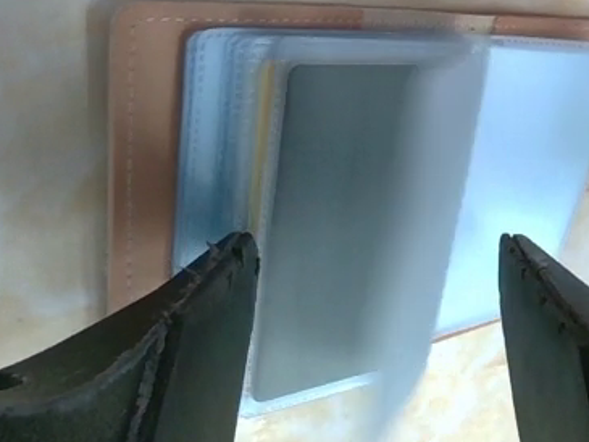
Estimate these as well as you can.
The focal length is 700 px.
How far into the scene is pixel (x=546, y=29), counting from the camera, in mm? 195
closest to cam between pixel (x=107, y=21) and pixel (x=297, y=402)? pixel (x=107, y=21)
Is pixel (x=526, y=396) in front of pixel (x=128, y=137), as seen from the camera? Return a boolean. True
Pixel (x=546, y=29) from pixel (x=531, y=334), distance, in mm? 116
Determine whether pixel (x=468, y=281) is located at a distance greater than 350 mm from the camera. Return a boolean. False
